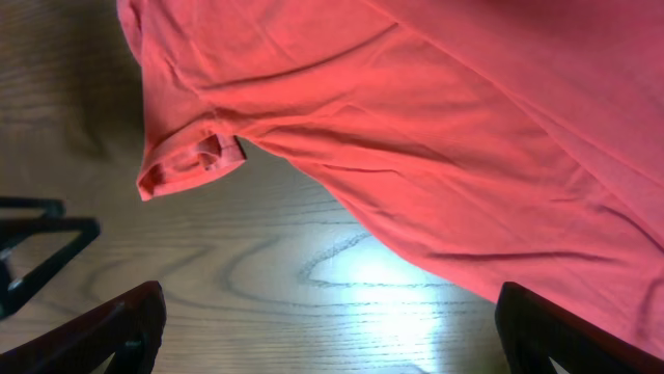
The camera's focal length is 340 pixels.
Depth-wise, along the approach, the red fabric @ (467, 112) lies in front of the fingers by 8.3 inches.
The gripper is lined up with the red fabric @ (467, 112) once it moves 4.5 inches to the right and 0.4 inches up.
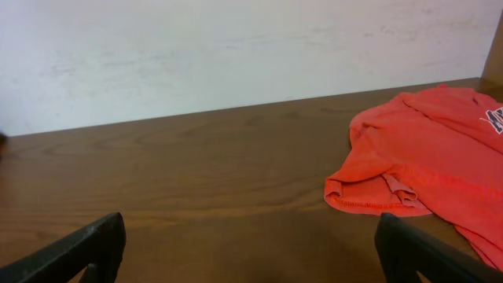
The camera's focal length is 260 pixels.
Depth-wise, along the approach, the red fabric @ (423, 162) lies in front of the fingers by 8.7 inches.
